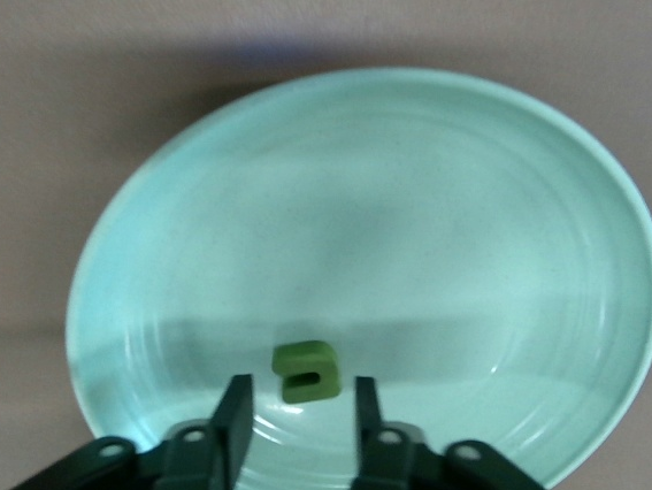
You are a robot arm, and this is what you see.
Operator: Is the green plate near (424, 193) less than 0.08 metres from the camera? Reply YES or NO.
Robot: NO
Operator: From this vantage point, how far off is the surface at (6, 69)?
Robot: 0.131 metres, roughly.
Operator: Check whether the distance from the camera to the surface at (389, 443) exceeds 0.3 metres. Reply YES or NO.
Robot: NO
Operator: Work out which of the surface at (455, 435) and the surface at (69, 171) is closer to the camera.
Robot: The surface at (69, 171), it seems.
Operator: What's the depth to the surface at (166, 43)?
Robot: Roughly 0.129 metres.
Operator: Next, the distance between the surface at (6, 69) and the green plate near (424, 193).
Robot: It's about 0.132 metres.
Operator: What is the distance between the camera and the surface at (4, 211)?
Robot: About 0.149 metres.
